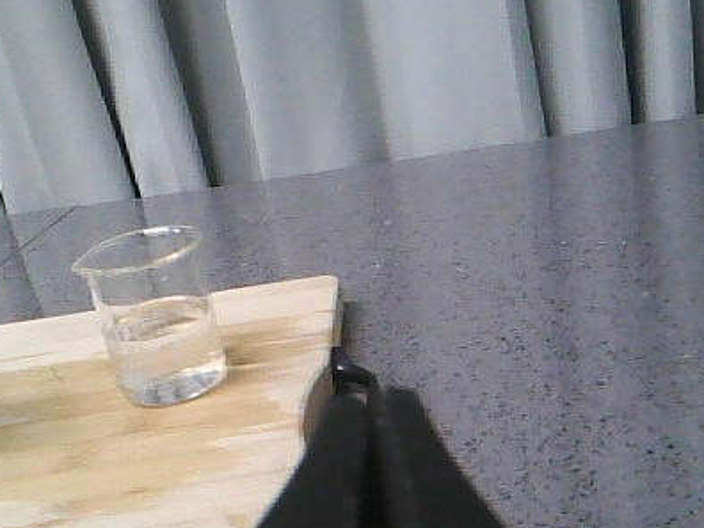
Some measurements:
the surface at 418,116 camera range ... 29.5 in
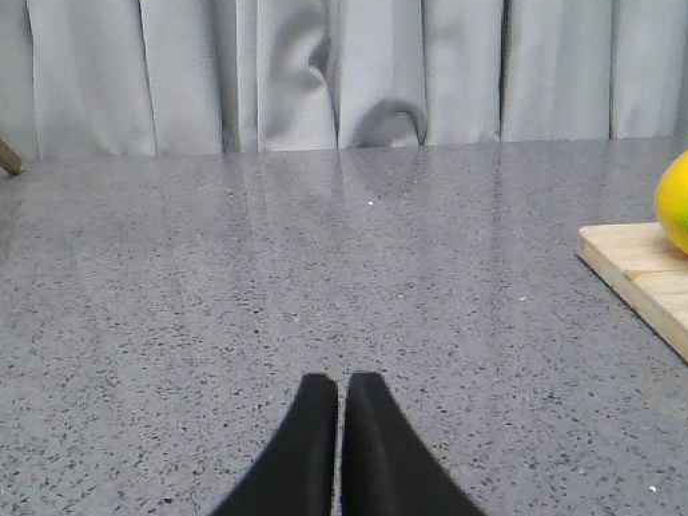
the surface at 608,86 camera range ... 28.3 in
